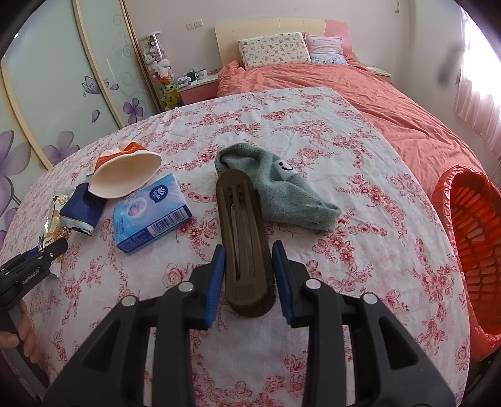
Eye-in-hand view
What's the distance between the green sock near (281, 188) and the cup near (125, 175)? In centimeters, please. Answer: 16.9 cm
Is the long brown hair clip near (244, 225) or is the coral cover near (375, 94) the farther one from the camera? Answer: the coral cover
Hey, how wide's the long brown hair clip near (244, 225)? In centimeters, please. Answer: 2.8 cm
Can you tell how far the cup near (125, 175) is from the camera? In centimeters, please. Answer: 18.1 cm
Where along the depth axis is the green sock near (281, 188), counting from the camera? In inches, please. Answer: 5.2 in
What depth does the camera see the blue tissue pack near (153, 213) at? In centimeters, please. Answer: 14.4 cm
